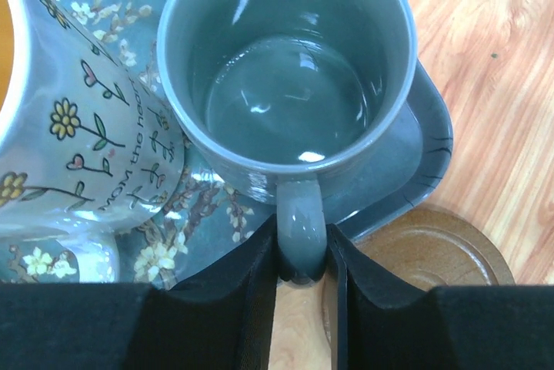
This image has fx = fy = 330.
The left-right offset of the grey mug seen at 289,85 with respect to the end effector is 0.7 cm to the left.
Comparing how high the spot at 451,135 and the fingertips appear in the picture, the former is higher.
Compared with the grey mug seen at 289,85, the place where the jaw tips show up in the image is lower.
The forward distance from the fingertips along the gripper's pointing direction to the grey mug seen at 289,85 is 7.3 cm.
